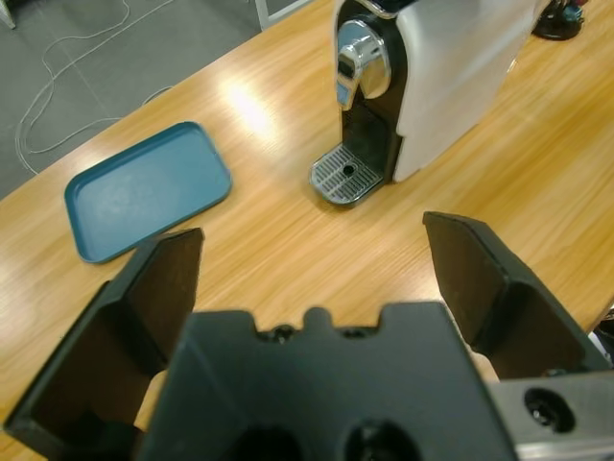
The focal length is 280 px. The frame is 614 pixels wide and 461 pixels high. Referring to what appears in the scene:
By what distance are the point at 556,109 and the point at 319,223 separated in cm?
40.1

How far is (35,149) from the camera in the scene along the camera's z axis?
5.028ft

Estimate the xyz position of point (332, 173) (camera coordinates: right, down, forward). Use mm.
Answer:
(26, -102, 385)

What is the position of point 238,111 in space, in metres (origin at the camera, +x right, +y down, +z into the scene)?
(-0.126, -0.230, 0.478)

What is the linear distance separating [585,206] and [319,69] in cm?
44.8

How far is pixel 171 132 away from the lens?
464 millimetres

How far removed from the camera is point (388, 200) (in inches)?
15.44

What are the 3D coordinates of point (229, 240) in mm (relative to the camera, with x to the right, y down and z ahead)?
(-115, -12, 392)

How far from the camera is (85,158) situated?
472 mm

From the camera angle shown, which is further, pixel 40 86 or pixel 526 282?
pixel 40 86

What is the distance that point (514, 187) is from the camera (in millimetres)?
382

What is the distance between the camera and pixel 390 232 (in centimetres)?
37.4

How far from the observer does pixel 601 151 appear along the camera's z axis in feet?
1.278

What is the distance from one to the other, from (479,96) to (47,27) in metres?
3.089

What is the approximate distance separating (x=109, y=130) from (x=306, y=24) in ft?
1.346

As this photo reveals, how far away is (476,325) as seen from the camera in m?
0.087

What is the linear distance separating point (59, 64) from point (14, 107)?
0.391 m

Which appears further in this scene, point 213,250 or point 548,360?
point 213,250

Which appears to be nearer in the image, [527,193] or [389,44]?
[389,44]

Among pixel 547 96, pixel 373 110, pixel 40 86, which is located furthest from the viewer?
pixel 40 86

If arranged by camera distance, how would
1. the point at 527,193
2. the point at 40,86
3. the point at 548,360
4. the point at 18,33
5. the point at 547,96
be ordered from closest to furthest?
the point at 548,360
the point at 527,193
the point at 547,96
the point at 40,86
the point at 18,33

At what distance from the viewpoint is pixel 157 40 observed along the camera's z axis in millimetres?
1773

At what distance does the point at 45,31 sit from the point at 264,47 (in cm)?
265.9
